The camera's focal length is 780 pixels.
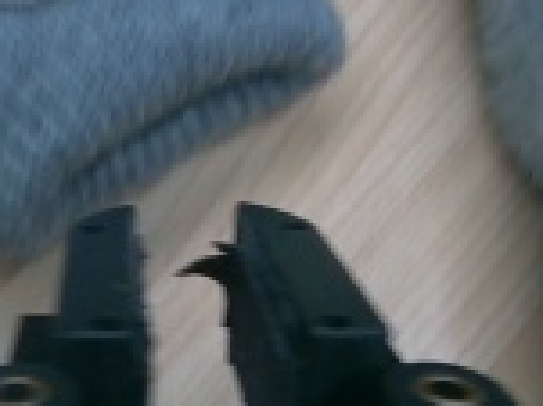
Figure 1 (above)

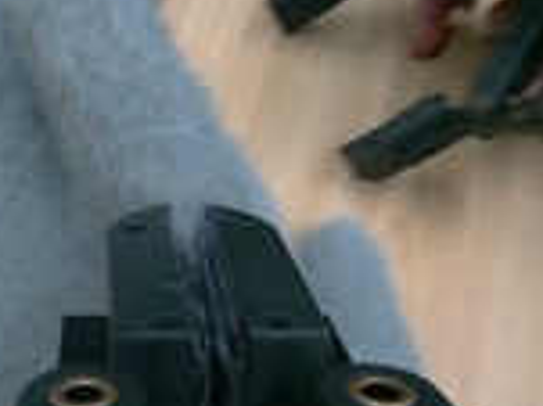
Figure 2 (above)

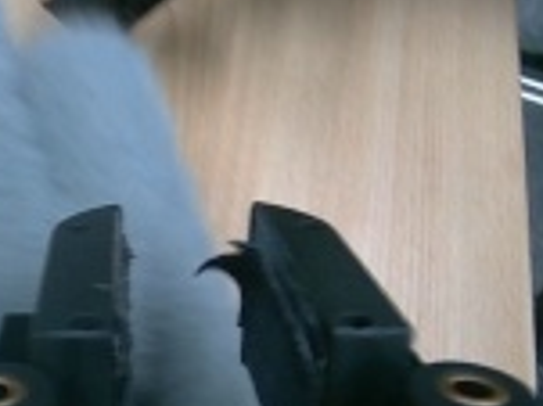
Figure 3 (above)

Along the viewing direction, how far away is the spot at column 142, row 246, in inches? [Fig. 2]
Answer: 4.0
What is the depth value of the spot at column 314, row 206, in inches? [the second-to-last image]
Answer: 11.6
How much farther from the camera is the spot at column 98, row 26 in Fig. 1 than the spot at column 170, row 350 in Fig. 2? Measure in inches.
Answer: 2.0
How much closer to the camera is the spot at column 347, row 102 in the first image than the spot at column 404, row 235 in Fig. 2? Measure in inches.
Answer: 4.8
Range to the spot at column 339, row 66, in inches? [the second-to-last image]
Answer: 13.9
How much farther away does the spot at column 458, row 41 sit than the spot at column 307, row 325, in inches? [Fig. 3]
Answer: 7.4
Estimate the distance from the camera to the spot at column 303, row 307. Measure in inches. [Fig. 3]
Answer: 3.5
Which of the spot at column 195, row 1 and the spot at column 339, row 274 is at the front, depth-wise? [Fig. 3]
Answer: spot at column 339, row 274
